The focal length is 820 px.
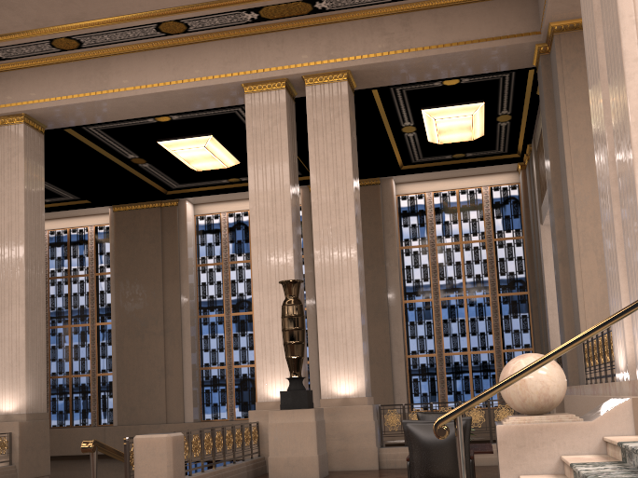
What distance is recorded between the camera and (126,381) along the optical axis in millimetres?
20404

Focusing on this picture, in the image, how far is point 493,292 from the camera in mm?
19694

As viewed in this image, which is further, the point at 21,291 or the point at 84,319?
the point at 84,319

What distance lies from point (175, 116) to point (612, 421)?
11536mm

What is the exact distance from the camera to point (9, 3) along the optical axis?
1275 cm

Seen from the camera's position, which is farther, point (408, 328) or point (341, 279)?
point (408, 328)

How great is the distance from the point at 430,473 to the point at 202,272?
569 inches

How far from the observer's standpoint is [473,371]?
63.8 feet

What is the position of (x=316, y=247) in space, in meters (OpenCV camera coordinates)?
(-0.04, 0.14, 13.14)

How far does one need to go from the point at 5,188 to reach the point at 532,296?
1151cm

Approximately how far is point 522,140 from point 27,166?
403 inches

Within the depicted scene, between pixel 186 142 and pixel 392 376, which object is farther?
pixel 392 376

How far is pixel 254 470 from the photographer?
11680 millimetres

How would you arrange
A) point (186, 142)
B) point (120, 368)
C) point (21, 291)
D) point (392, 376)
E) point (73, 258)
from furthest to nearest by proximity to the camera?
point (73, 258) → point (120, 368) → point (392, 376) → point (186, 142) → point (21, 291)

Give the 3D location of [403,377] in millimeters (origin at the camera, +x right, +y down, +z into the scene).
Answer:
(1983, 3268, 19170)

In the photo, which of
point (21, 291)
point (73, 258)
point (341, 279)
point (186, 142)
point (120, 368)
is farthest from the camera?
point (73, 258)

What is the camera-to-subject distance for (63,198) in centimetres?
2097

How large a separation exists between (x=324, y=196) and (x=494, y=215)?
7954mm

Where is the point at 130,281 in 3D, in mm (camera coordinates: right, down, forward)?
(-4830, 1100, 20873)

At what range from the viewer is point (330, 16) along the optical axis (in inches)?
534

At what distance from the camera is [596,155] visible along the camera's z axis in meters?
7.81

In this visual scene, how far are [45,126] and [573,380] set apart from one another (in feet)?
33.6

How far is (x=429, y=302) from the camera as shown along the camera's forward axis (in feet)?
65.5
